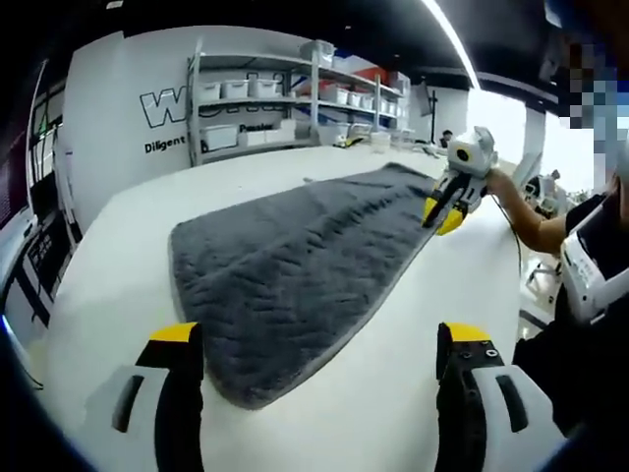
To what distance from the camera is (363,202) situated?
376 millimetres

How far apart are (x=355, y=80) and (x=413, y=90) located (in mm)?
2976

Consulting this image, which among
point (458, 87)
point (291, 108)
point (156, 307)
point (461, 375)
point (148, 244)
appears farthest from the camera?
point (458, 87)

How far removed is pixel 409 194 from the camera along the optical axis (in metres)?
0.45

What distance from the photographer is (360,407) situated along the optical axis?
100 millimetres

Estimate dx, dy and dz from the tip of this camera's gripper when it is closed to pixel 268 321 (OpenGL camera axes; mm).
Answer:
(-39, -20, -35)

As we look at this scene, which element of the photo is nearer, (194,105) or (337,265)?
(337,265)

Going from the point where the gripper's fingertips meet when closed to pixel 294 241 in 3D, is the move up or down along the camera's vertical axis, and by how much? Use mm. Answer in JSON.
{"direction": "up", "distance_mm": 44}

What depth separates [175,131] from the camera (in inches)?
71.99

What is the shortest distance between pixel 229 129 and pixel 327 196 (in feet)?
7.25

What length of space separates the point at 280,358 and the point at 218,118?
2866mm

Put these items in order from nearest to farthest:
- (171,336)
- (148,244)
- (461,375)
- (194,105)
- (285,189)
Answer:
(461,375), (171,336), (148,244), (285,189), (194,105)

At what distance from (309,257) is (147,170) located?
103.48 inches

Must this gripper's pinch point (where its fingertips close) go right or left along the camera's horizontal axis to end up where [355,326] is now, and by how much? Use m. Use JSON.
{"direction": "right", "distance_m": 0.033}

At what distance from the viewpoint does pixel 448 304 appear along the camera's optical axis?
175 millimetres

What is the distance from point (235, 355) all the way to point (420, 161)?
3.953 feet

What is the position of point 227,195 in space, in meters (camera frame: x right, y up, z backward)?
(-0.213, 0.095, -0.450)

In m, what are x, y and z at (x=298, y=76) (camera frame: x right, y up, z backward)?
(-0.318, 2.523, -2.584)

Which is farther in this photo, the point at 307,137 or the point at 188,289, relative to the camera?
the point at 307,137

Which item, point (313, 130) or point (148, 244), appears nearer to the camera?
point (148, 244)

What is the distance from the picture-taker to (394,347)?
5.56 inches

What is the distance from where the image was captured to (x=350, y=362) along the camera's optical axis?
13.3 centimetres

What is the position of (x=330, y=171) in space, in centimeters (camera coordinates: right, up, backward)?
(3.9, 20.6, -64.7)

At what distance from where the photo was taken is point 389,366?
0.13 m

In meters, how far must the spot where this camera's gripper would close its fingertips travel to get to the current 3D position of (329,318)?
0.05

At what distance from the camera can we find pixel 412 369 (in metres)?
0.12

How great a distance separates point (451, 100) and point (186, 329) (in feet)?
21.35
